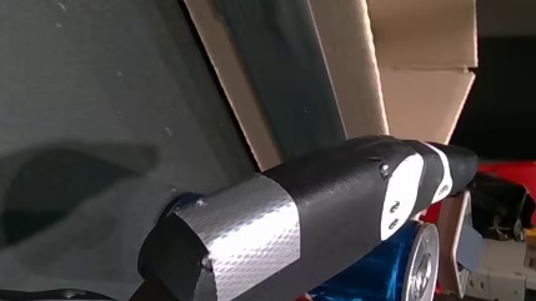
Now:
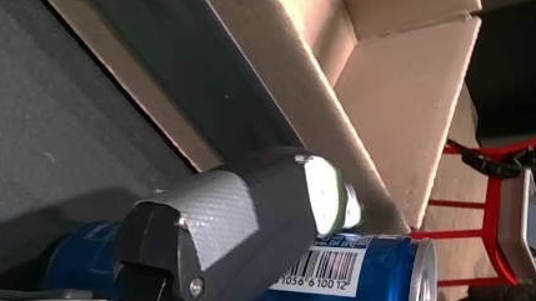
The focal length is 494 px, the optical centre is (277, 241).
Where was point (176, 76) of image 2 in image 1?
[271, 89]
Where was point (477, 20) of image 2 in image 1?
[472, 75]
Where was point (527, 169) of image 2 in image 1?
[467, 191]
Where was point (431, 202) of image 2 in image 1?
hidden
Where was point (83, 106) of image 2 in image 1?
[193, 96]
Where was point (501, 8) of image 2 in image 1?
hidden
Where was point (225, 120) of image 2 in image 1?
[296, 127]
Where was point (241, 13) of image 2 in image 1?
[343, 62]
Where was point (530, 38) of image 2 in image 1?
[488, 71]
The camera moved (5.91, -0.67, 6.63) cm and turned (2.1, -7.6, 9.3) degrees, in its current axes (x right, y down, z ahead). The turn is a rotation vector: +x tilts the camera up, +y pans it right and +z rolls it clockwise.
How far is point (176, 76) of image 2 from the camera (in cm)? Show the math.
Same point in image 1: (271, 89)
Lens distortion: small
With the camera's turn undone = (271, 89) rotated by (-2.1, 7.6, -9.3) degrees = (313, 106)
Disparity in x = 313 − 176 = 137 px
Pixels from centre = 313 − 277 = 36 px
Depth = (focal length × move right − pixels from centre × move ahead) ÷ disparity = (494 × 5.91 − 36 × 6.63) ÷ 137 = (2919.54 − 238.68) ÷ 137 = 2680.86 ÷ 137 = 19.6 cm
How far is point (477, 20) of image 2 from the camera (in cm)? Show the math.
Same point in image 1: (472, 75)
Lens distortion: small
With the camera's turn undone = (472, 75) rotated by (-2.1, 7.6, -9.3) degrees = (519, 50)
Disparity in x = 519 − 477 = 42 px
Pixels from centre = 519 − 277 = 242 px
Depth = (focal length × move right − pixels from centre × move ahead) ÷ disparity = (494 × 5.91 − 242 × 6.63) ÷ 42 = (2919.54 − 1604.46) ÷ 42 = 1315.08 ÷ 42 = 31.3 cm
